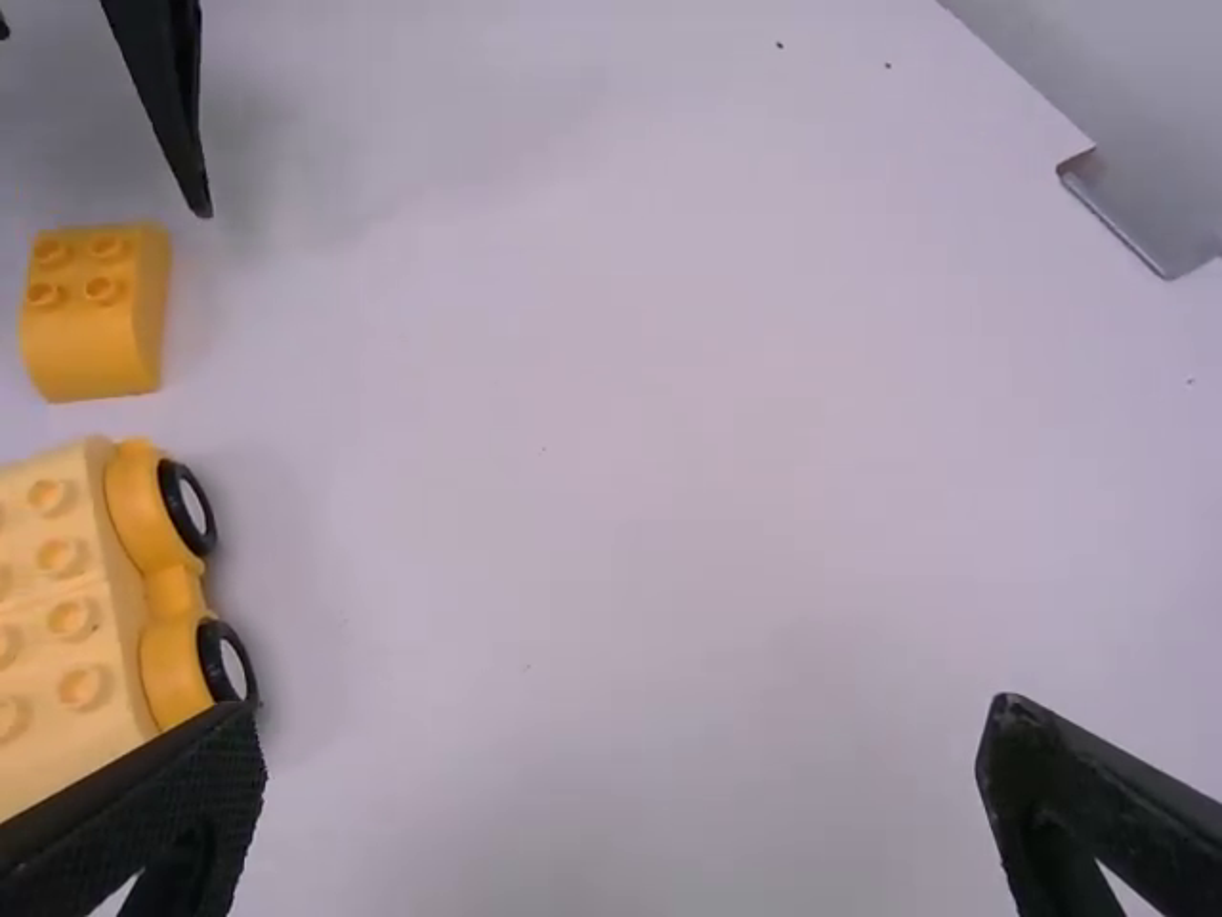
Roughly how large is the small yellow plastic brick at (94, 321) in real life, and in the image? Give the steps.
Actual size ≈ 5.5 cm
Opposite edges: (94, 228), (94, 398)
Apparent size = 398 − 228 = 170 px
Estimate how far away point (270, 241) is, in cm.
26.1
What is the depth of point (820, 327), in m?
0.263
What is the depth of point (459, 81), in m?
0.300
